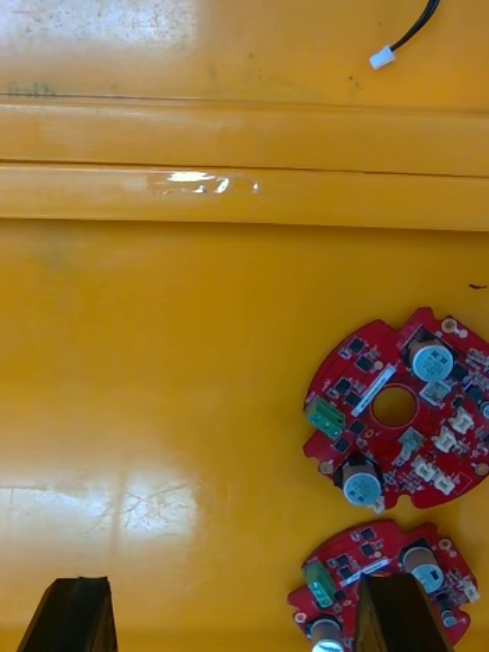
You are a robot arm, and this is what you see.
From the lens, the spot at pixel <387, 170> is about 0.153 metres away.
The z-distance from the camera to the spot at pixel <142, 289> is 0.229 metres.
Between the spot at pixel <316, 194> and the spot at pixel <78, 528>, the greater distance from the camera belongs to the spot at pixel <78, 528>.
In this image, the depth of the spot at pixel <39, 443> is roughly 0.252 metres.
